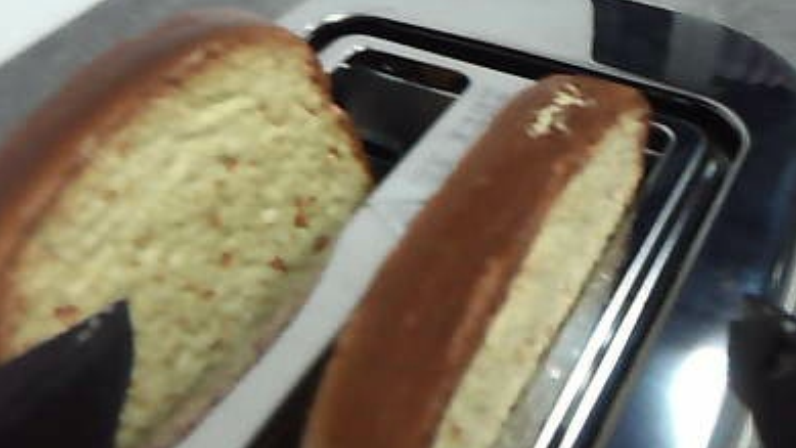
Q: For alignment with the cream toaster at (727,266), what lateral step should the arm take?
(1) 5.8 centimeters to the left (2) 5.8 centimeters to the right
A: 2
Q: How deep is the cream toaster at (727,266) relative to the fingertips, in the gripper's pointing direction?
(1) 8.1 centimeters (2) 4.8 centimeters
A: 2
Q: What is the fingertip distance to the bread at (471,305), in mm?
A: 6 millimeters
